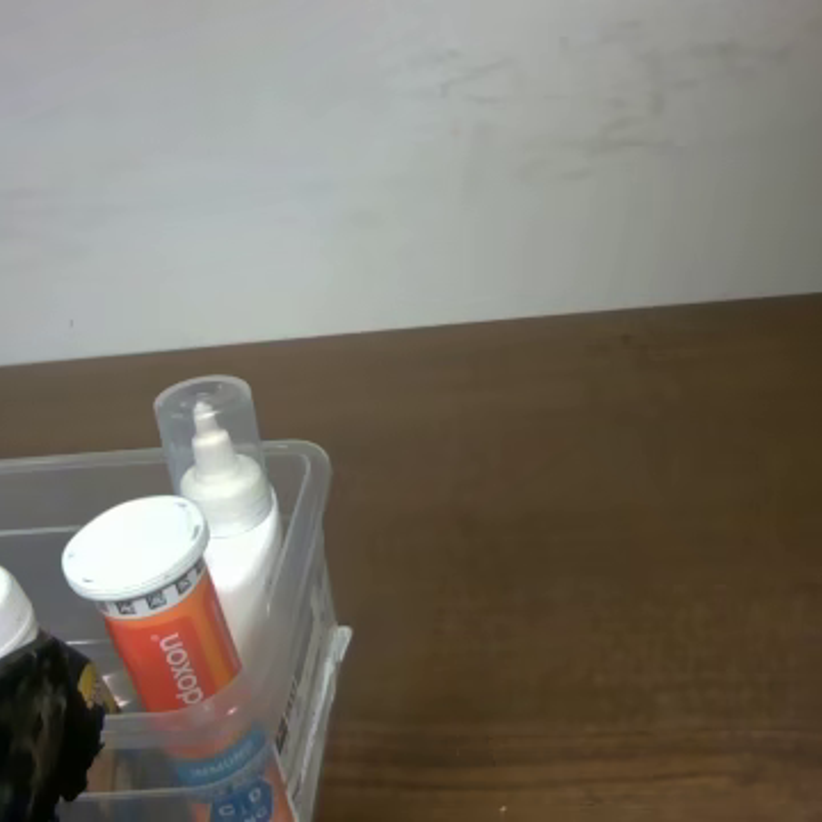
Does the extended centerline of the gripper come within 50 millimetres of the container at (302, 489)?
nope
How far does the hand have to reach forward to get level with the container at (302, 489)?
approximately 160 millimetres
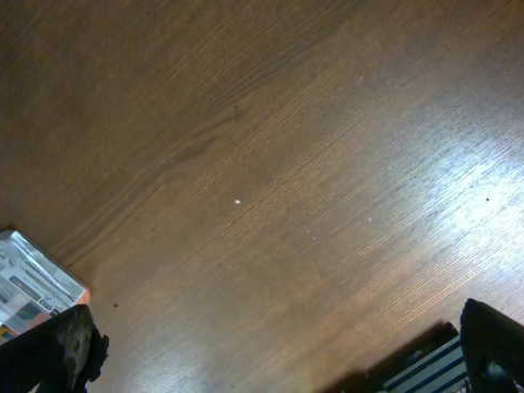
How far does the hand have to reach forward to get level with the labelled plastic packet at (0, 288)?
approximately 164 millimetres
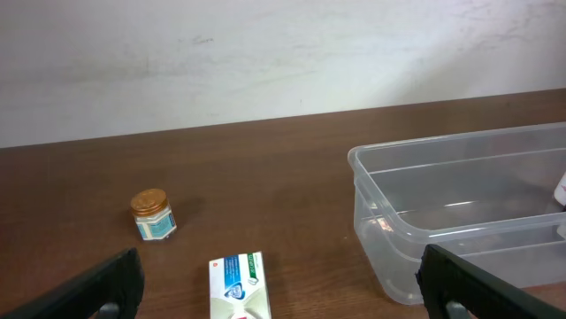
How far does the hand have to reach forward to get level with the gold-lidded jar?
approximately 181 millimetres
